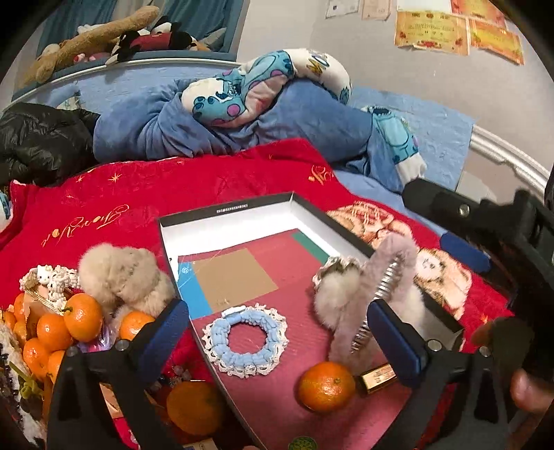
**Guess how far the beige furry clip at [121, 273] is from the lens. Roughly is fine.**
~14 centimetres

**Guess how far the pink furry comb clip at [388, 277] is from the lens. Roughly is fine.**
~15 centimetres

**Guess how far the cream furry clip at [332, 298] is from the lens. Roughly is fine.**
~17 centimetres

